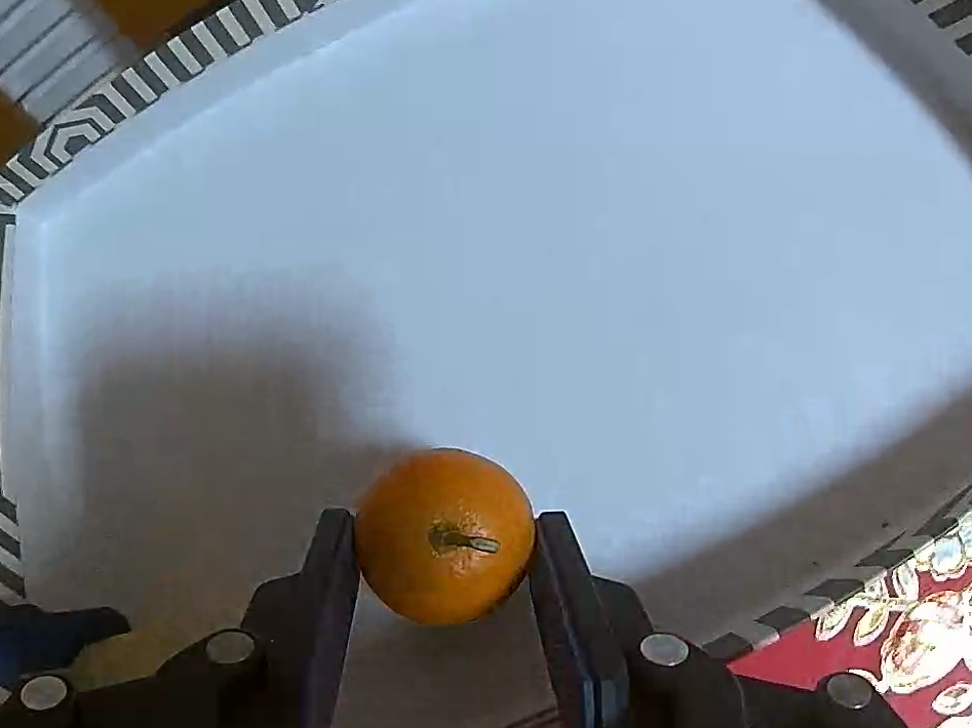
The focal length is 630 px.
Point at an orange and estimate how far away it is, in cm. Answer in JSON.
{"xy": [444, 529], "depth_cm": 10.3}
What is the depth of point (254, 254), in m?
0.182
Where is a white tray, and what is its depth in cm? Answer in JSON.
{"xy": [672, 201], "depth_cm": 15.1}
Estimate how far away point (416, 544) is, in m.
0.104
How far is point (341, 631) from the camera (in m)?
0.093
